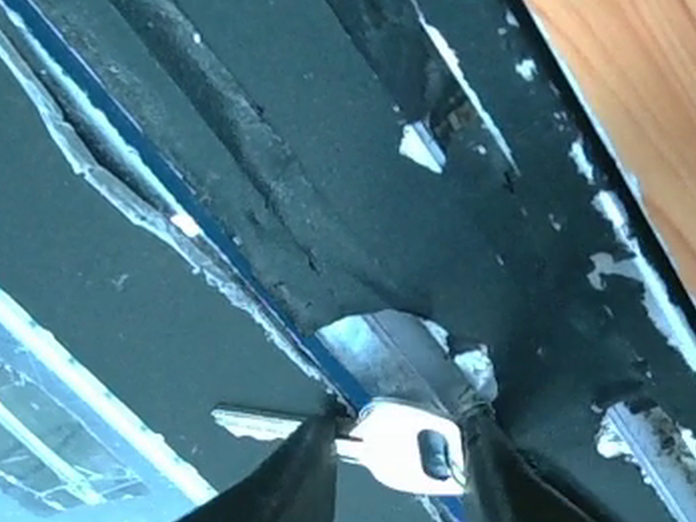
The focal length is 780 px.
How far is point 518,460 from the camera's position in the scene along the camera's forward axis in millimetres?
114

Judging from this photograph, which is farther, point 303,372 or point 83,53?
point 303,372

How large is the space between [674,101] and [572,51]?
0.55 inches

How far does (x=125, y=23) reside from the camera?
119 mm

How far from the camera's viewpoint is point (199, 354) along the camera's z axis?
15.5 cm

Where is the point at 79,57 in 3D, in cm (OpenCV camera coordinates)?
(-4.0, -3.0, 12.5)

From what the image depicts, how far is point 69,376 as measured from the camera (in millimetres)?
176

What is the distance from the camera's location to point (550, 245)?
11.4 centimetres

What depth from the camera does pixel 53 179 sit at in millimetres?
139

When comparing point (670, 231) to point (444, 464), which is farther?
point (444, 464)

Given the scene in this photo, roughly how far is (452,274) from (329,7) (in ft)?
0.14

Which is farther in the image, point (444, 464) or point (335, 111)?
point (444, 464)

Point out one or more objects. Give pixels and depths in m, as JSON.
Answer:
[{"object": "silver key", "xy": [410, 452], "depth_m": 0.147}]

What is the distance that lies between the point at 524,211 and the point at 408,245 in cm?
2.0

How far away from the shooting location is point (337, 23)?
10.7 centimetres

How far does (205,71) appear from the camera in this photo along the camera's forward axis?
11.9 centimetres

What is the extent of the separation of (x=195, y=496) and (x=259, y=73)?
0.376 feet

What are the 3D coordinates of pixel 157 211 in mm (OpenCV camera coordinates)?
(-31, -8, 136)
